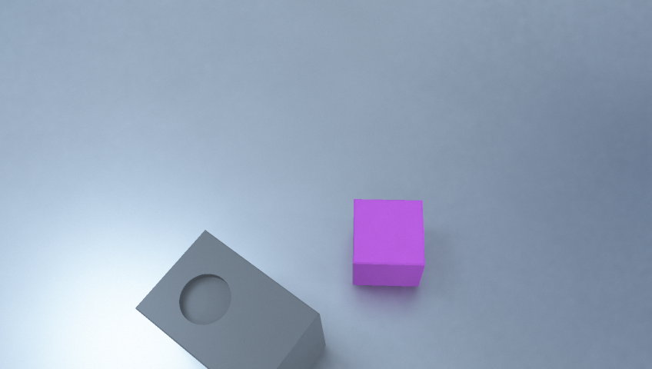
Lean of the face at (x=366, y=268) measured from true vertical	0°
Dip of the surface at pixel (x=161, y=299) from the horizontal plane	0°
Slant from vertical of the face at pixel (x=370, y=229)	90°
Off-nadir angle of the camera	27°
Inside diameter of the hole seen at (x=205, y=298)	1in
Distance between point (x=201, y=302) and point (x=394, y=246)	4in
